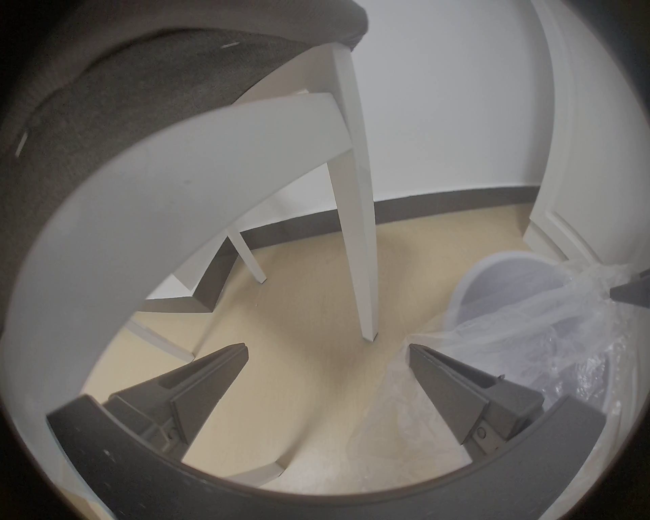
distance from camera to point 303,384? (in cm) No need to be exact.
31 cm
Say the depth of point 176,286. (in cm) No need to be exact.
42 cm
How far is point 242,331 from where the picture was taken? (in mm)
427 mm
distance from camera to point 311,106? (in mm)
70 mm
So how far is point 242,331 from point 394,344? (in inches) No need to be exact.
15 in
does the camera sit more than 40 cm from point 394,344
nope
